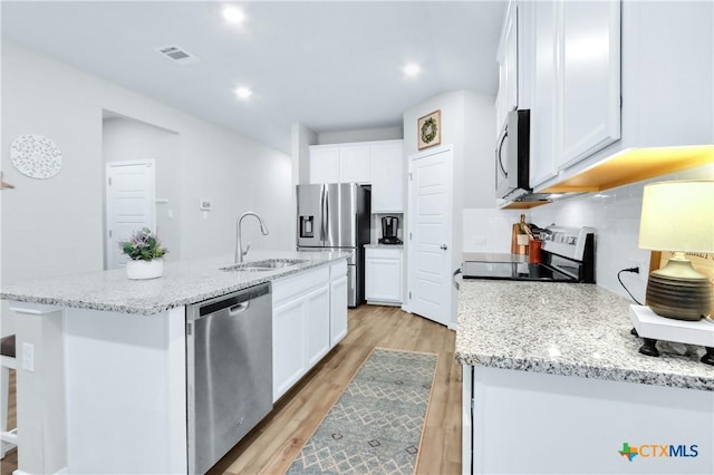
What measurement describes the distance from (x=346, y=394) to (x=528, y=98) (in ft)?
6.55

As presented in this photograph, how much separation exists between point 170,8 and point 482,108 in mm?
2935

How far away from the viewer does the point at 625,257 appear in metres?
1.36

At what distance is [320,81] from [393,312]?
284 centimetres

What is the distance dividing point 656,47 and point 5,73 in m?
4.05

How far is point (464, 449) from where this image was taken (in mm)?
858

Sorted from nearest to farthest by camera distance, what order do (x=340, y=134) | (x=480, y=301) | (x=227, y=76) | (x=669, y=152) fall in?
(x=669, y=152) < (x=480, y=301) < (x=227, y=76) < (x=340, y=134)

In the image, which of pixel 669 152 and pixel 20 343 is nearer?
pixel 669 152

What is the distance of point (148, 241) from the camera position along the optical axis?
177 centimetres

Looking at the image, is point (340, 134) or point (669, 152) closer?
point (669, 152)

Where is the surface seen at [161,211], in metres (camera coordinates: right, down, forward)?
(-2.56, -0.34, 4.55)

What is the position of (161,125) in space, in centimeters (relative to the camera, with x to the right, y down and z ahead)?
(-232, -133, 413)

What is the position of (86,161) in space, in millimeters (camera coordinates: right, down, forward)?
(-2607, -736, 3357)

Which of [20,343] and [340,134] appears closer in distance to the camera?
[20,343]

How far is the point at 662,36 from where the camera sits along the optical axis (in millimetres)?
644

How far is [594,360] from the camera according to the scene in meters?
0.72

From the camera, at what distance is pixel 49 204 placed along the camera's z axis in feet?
10.0

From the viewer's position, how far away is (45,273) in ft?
9.93

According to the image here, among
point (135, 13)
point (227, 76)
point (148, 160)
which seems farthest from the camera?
point (148, 160)

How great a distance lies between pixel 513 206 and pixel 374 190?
85.8 inches

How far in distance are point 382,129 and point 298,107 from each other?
145 centimetres

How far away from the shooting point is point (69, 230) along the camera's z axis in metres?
3.21

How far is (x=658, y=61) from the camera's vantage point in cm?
65
